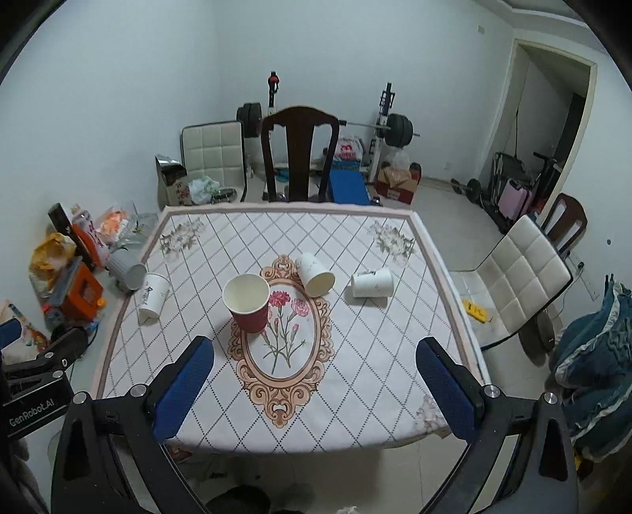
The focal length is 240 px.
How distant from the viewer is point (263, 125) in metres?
1.06

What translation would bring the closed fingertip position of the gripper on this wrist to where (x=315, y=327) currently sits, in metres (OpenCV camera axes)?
(0.000, 0.084, 0.361)

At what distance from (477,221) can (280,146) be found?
219.0cm

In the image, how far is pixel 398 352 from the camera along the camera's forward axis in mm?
460

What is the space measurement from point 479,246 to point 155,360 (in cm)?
238.5

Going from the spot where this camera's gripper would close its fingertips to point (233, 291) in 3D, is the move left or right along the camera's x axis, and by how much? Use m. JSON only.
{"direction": "left", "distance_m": 0.146}

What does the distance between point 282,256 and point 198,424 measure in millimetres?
438

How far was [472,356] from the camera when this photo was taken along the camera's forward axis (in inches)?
17.79

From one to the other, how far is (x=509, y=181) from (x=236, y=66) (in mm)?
2966

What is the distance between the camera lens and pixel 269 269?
1.905 feet

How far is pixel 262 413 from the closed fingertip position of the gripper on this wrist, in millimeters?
333

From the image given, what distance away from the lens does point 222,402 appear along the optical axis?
14.52 inches

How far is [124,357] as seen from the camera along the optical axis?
0.39 meters

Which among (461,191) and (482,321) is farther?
(461,191)

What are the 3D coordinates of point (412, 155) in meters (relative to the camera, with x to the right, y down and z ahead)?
(1.052, -1.214, 2.269)

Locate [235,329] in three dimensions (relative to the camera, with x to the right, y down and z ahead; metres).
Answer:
(-0.162, 0.125, 0.470)

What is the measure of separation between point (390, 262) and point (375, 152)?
1782 mm

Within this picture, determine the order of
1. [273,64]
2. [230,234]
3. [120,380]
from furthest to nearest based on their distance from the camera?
[273,64] → [230,234] → [120,380]

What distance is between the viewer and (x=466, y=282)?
99.3cm

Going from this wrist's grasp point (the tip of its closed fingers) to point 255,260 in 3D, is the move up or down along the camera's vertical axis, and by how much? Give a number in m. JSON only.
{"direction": "up", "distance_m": 0.056}

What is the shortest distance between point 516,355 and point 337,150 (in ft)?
6.87

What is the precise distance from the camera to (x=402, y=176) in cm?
197.5

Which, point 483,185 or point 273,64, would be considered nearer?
point 273,64

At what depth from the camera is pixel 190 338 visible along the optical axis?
444 millimetres

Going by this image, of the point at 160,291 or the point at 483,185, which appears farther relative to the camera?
the point at 483,185

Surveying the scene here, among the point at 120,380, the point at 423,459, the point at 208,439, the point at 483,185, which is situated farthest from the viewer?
the point at 483,185

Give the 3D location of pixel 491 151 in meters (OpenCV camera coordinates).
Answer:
(2.101, -1.397, 2.081)
